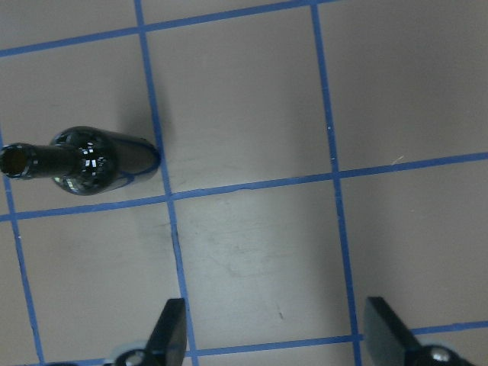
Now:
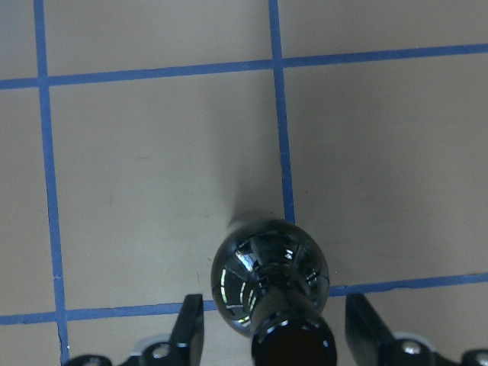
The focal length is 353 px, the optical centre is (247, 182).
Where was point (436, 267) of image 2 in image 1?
[267, 173]
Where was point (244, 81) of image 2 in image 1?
[119, 45]
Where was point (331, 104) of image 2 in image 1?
[183, 57]
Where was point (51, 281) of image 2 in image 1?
[4, 194]
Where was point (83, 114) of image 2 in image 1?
[13, 78]
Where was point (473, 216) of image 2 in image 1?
[294, 135]
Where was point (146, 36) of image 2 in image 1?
[49, 18]
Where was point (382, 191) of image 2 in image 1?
[224, 120]
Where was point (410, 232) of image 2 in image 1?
[247, 148]
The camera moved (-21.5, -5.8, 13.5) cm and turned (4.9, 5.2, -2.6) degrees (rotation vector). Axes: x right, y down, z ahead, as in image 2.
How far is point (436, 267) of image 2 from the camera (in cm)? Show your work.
In image 1: (267, 173)
Lens distortion: small
Corrected for the turn = (267, 173) rotated by (-4.9, -5.2, 2.6) degrees = (235, 203)
Parallax in x = 235 − 436 = -201 px
Pixels from centre = 235 − 247 = -12 px
Depth = (focal length × move right − pixels from centre × move ahead) ÷ parallax = (353 × (-21.5) − (-12) × 13.5) ÷ (-201) = (-7589.5 − (-162)) ÷ (-201) = -7427.5 ÷ (-201) = 37.0 cm
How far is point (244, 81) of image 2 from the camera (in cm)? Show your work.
In image 1: (119, 45)
Lens distortion: small
Corrected for the turn = (119, 45) rotated by (-4.9, -5.2, 2.6) degrees = (92, 68)
Parallax in x = 92 − 244 = -152 px
Pixels from centre = 92 − 247 = -155 px
Depth = (focal length × move right − pixels from centre × move ahead) ÷ parallax = (353 × (-21.5) − (-155) × 13.5) ÷ (-152) = (-7589.5 − (-2092.5)) ÷ (-152) = -5497 ÷ (-152) = 36.2 cm
